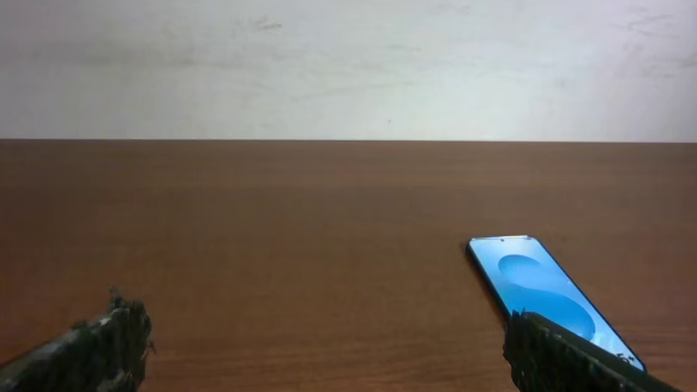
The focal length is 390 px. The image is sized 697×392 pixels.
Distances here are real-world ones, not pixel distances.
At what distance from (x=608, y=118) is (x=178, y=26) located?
682 millimetres

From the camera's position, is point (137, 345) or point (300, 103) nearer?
point (137, 345)

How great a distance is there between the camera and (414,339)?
30.1cm

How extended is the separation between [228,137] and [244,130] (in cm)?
2.9

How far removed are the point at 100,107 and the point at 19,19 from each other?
0.459ft

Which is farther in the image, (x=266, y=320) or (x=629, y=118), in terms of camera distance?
(x=629, y=118)

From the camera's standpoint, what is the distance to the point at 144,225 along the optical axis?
0.408 metres

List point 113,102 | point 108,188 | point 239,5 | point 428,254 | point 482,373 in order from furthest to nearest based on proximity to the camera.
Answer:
point 113,102, point 239,5, point 108,188, point 428,254, point 482,373

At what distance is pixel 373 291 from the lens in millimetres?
343

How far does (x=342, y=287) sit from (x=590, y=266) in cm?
24.7

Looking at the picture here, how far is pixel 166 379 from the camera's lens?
0.261m

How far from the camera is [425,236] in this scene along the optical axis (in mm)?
418

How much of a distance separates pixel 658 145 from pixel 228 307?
2.434 ft

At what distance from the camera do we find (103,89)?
555 mm

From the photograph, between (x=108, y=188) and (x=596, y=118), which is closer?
(x=108, y=188)

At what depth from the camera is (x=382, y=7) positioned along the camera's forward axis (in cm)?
53.3

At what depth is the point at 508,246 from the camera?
1.289 feet

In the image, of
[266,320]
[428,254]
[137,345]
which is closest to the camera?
[137,345]

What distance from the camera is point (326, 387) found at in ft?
0.863

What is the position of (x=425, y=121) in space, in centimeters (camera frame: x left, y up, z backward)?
(-12.2, 11.9, -62.6)

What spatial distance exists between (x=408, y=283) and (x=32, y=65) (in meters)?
0.592

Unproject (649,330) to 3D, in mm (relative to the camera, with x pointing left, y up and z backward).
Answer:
(-244, -109, -321)

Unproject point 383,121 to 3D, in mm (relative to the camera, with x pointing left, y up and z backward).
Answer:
(-55, 118, -622)
